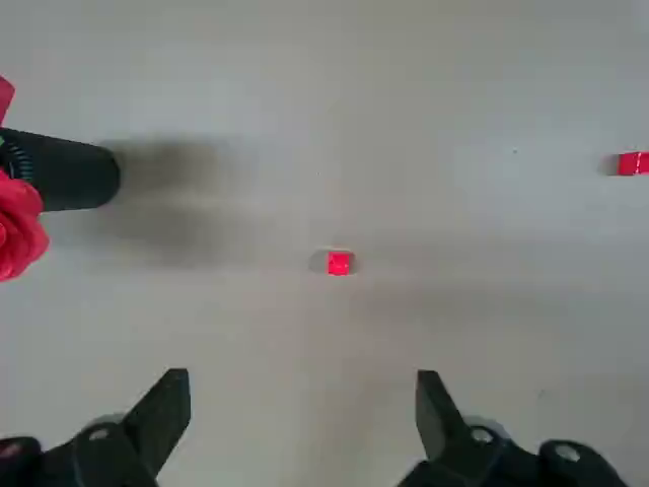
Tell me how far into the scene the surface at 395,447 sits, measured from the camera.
~0.67 meters
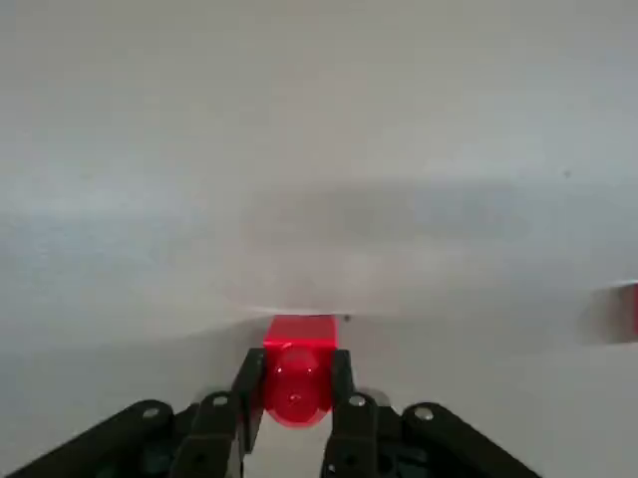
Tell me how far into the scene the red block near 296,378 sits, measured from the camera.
~0.14 meters
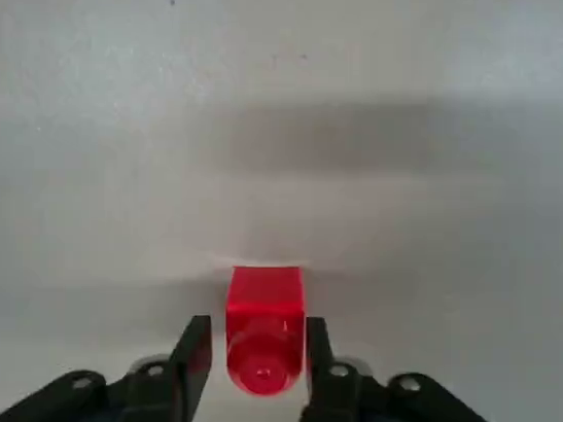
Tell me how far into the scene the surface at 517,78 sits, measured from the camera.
~0.17 meters
